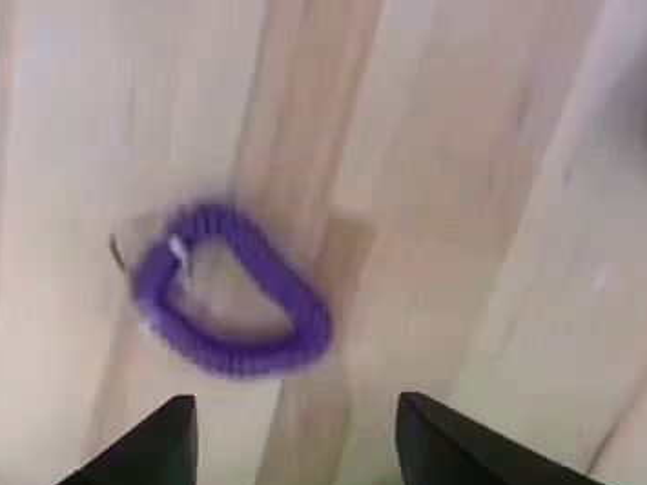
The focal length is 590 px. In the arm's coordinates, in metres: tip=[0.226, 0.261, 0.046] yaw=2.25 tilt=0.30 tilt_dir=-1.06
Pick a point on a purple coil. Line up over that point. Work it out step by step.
Purple coil: at (208, 221)
Where the gripper would land: (351, 338)
Offset right in the image ≈ -0.036 m
Offset up in the image ≈ 0.030 m
Image right, in the arm's axes = (cos(yaw), sin(yaw)) = (cos(2.25), sin(2.25)) = (-0.628, 0.778)
Image up, in the arm's axes = (-sin(yaw), cos(yaw)) = (-0.778, -0.628)
Move = offset right * image right + offset up * image up = -0.036 * (-0.628, 0.778) + 0.030 * (-0.778, -0.628) = (-0.001, -0.047) m
New position = tip + move = (0.226, 0.261) + (-0.001, -0.047) = (0.225, 0.214) m
Distance to move = sqrt((-0.001)^2 + (-0.047)^2) = 0.047 m
Lined up before the move (within 0.02 m)? 0.047 >= 0.02, so no
